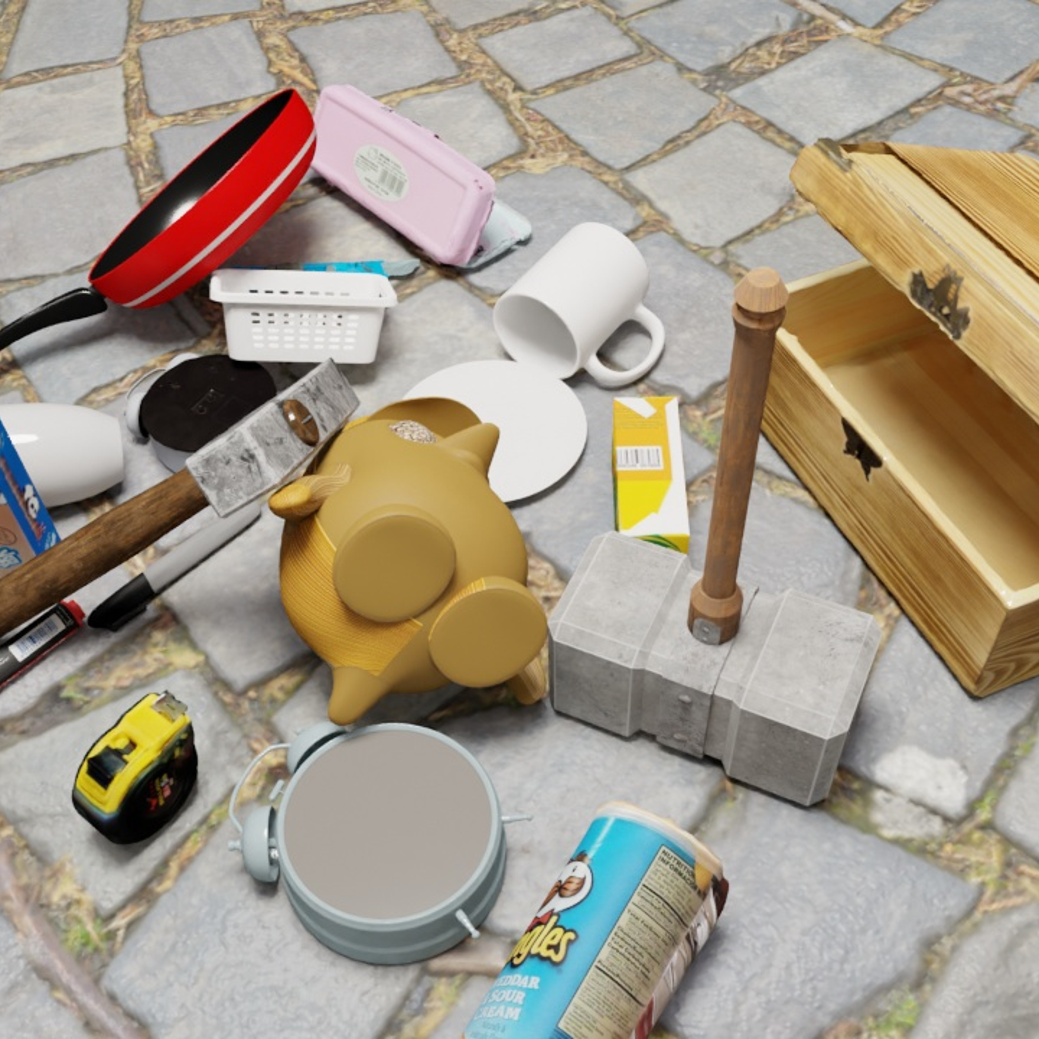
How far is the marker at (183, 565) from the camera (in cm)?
85.9
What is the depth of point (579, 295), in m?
0.903
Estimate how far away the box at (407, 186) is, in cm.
107.0
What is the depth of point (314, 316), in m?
0.922
